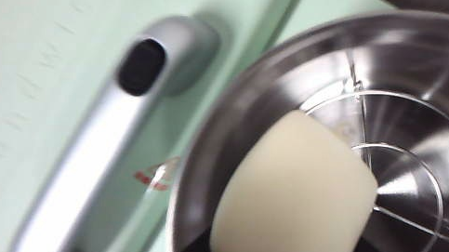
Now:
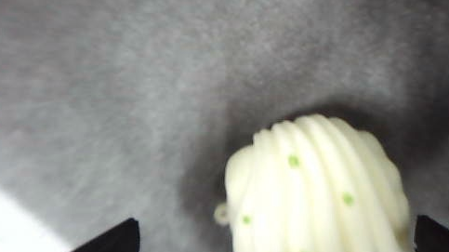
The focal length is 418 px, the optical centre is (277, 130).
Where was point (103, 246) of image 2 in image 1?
on the gripper
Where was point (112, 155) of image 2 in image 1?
out of view
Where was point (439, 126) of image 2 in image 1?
out of view
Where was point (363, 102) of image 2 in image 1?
out of view
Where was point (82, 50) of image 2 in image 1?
out of view
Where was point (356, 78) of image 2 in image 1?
out of view
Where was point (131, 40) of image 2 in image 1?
out of view
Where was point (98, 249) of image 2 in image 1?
on the gripper
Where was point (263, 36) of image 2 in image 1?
out of view
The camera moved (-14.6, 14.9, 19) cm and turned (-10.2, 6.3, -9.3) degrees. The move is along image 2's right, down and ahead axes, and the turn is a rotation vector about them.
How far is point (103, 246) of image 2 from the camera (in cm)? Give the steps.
In image 1: it moves with the camera, so can't triangulate
Estimated depth ≈ 10.3 cm
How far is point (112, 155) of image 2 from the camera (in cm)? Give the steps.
In image 1: out of view, so can't triangulate
Estimated depth ≈ 13.7 cm
